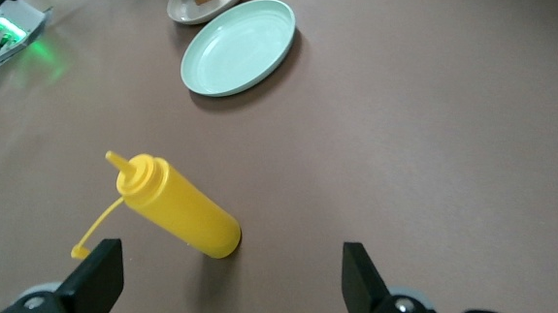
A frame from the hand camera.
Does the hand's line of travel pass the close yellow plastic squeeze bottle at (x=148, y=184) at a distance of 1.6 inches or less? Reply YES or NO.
NO
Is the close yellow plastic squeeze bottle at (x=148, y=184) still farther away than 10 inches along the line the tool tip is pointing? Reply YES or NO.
NO
